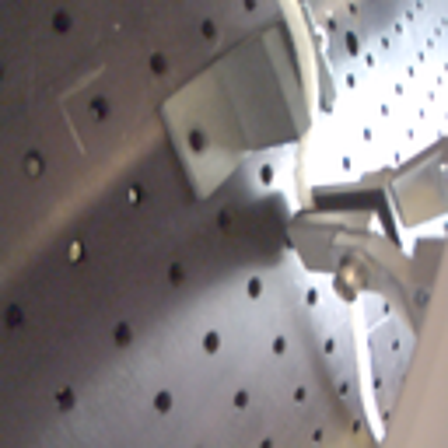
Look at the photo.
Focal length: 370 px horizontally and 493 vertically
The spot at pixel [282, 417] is 0.000 metres above the work surface.
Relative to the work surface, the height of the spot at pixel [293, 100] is 0.029 metres.
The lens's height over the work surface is 0.113 metres.
